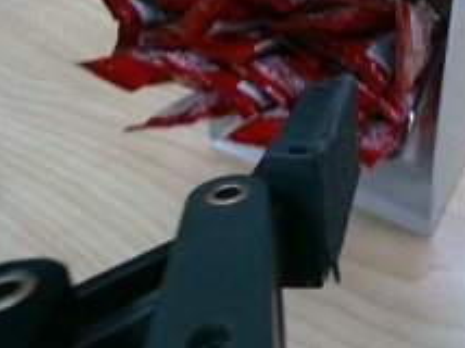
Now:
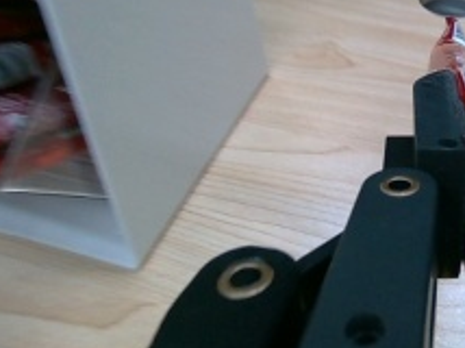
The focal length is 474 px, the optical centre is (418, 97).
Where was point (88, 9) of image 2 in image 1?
out of view
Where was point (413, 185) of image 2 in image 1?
on the gripper
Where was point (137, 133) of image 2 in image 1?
[456, 117]
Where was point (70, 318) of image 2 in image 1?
[380, 267]
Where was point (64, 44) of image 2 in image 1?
[454, 39]
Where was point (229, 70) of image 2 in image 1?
out of view
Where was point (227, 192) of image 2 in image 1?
out of view
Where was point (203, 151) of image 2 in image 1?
out of view
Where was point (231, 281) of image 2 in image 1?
on the gripper
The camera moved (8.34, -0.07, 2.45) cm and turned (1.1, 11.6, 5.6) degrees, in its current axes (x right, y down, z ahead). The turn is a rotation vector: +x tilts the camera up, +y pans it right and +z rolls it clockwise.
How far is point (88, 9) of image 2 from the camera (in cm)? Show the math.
Match in image 1: out of view, so can't triangulate
Depth by eye: about 14.7 cm
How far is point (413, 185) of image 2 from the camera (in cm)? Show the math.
Match in image 1: it moves with the camera, so can't triangulate
Depth by eye: about 7.4 cm
